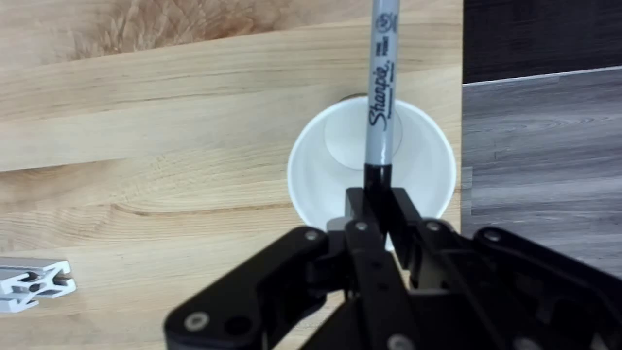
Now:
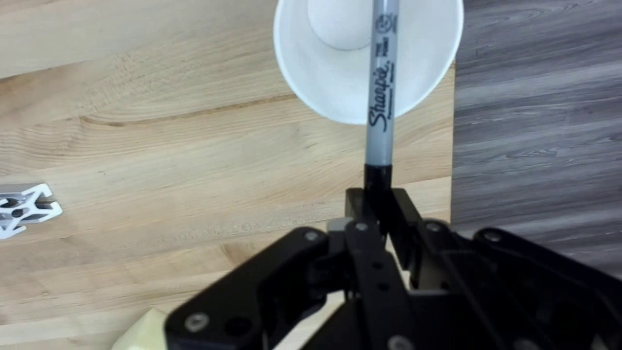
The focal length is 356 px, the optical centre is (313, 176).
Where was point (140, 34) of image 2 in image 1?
[177, 141]
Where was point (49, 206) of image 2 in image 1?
[65, 283]
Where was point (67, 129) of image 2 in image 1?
[98, 213]
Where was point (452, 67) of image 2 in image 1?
[457, 191]
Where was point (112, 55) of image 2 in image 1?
[150, 156]
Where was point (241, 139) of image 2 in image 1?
[253, 238]
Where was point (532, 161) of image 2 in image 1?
hidden
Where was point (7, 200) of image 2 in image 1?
[28, 274]
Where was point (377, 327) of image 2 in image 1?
on the gripper
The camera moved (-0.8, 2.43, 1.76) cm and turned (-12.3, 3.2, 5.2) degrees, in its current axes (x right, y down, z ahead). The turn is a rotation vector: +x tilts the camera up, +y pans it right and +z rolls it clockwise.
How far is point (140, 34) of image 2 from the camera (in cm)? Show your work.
In image 1: (177, 141)
Lens distortion: small
Without the rotation = (177, 141) rotated by (12.3, -3.2, -5.2) degrees = (141, 74)
Shift in y = 74 - 34 = 40 px
Pixels from centre = 74 - 176 = -102 px
Depth = (focal length * move down - pixels from centre * move ahead) / shift = (356 * 2.43 - (-102) * 1.76) / 40 = (865.08 - (-179.52)) / 40 = 1044.6 / 40 = 26.1 cm
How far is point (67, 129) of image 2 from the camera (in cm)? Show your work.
In image 1: (98, 213)
Lens distortion: small
Without the rotation = (98, 213) rotated by (12.3, -3.2, -5.2) degrees = (72, 157)
Shift in y = 157 - 129 = 28 px
Pixels from centre = 157 - 176 = -19 px
Depth = (focal length * move down - pixels from centre * move ahead) / shift = (356 * 2.43 - (-19) * 1.76) / 28 = (865.08 - (-33.44)) / 28 = 898.52 / 28 = 32.1 cm
